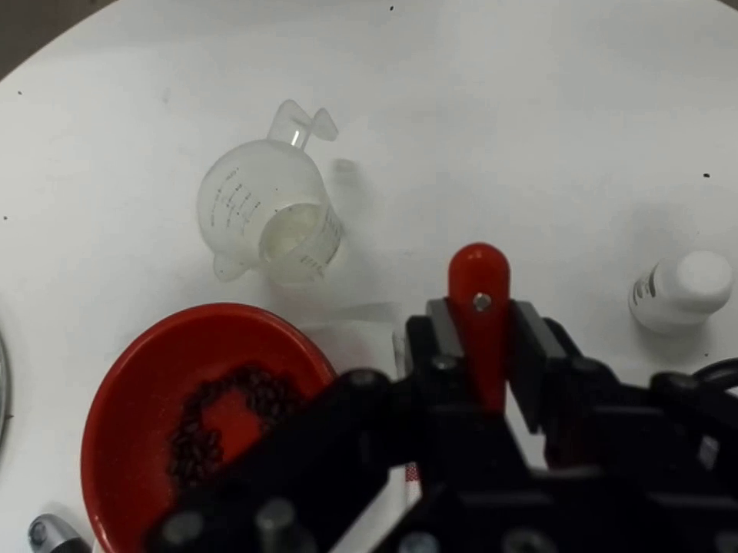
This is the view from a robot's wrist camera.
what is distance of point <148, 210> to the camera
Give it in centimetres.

Point <148, 210> sits 46.1 centimetres from the camera.

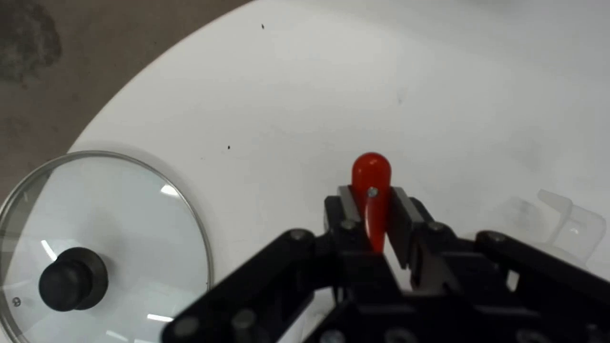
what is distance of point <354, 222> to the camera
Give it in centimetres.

Point <354, 222> sits 13.1 centimetres from the camera.

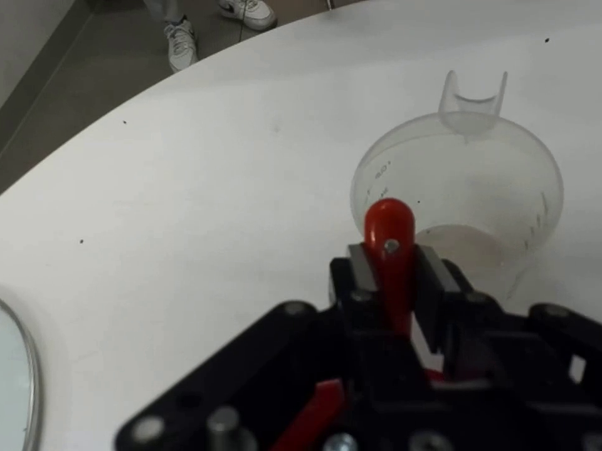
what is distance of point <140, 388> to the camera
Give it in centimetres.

Point <140, 388> sits 27.6 centimetres from the camera.

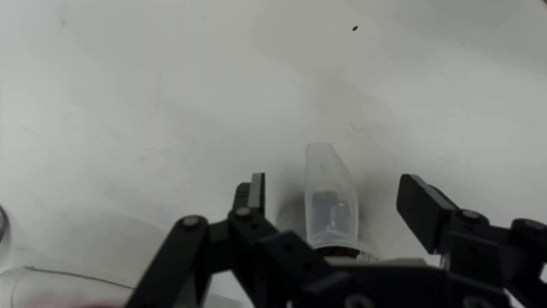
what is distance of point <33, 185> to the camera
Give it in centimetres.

Point <33, 185> sits 25.7 centimetres from the camera.

